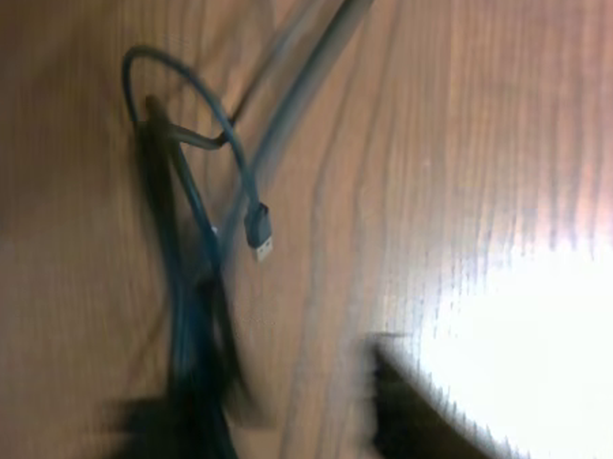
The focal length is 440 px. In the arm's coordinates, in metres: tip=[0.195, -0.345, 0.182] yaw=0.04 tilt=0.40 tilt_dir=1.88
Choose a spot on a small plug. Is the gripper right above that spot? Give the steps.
Small plug: at (259, 236)
Going straight down, the gripper lands at: (307, 274)
Error right in the picture ≈ -0.031 m
Error up in the picture ≈ 0.024 m
Picture right, in the arm's axes = (cos(yaw), sin(yaw)) = (cos(0.04), sin(0.04)) = (0.999, 0.040)
Picture up, in the arm's axes = (-sin(yaw), cos(yaw)) = (-0.040, 0.999)
Move = error right × picture right + error up × picture up = -0.031 × (0.999, 0.040) + 0.024 × (-0.040, 0.999) = (-0.032, 0.023) m
Goal = tip + move = (0.195, -0.345) + (-0.032, 0.023) = (0.163, -0.322) m
Distance to move = √((-0.032)² + 0.023²) = 0.039 m
Lined up (within 0.02 m)? 0.039 ≥ 0.02, so no
